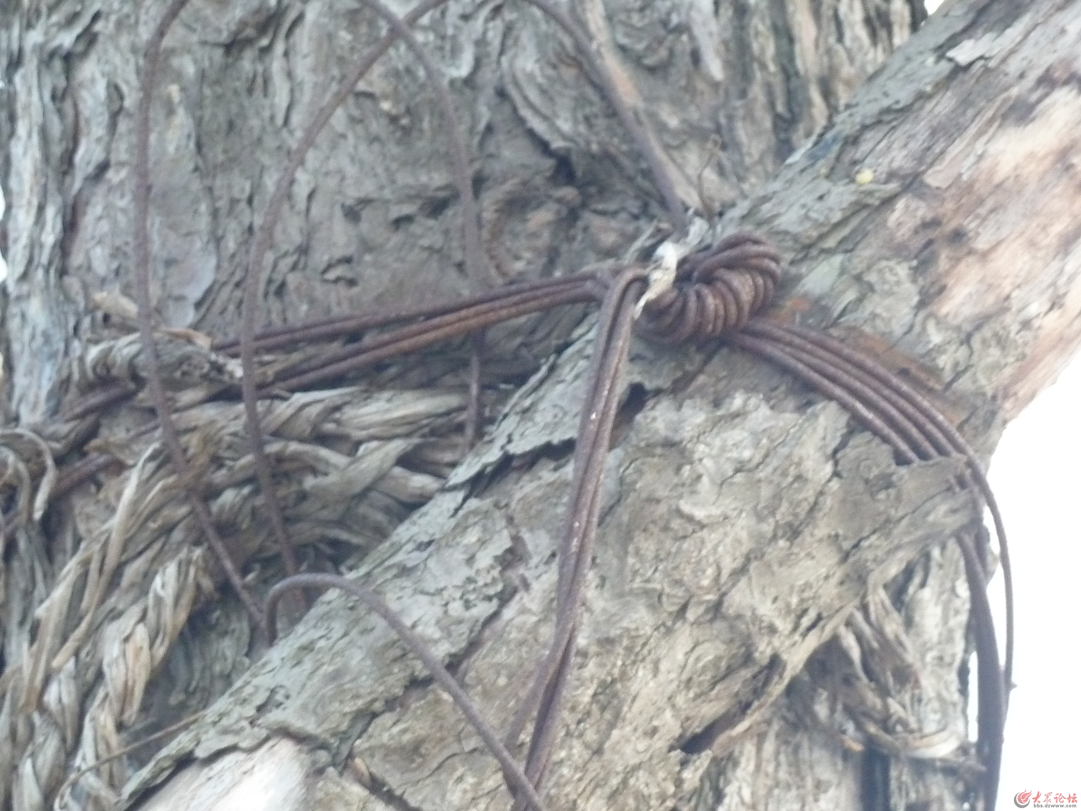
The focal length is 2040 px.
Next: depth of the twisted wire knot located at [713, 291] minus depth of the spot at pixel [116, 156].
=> -11.6 cm.
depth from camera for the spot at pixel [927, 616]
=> 65.6 cm.
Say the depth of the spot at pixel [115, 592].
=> 63.3 cm.
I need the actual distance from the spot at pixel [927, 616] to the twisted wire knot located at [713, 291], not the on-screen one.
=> 14.6 cm.
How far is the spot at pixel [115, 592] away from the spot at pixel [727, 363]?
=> 20.3 cm.
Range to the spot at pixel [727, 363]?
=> 59.2 cm.
